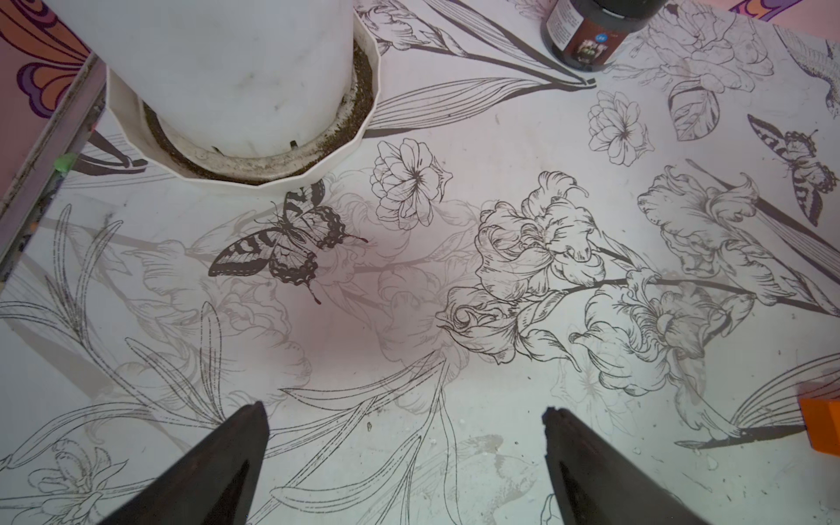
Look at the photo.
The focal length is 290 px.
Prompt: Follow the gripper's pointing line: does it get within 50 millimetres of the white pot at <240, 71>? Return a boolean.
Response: False

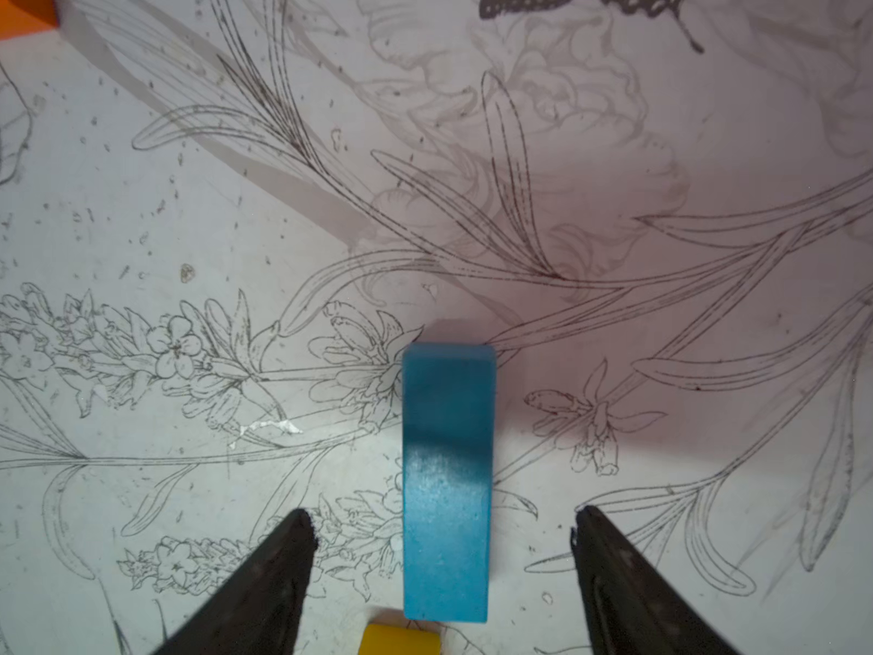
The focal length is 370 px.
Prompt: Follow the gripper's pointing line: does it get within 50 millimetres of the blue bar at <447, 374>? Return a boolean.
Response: True

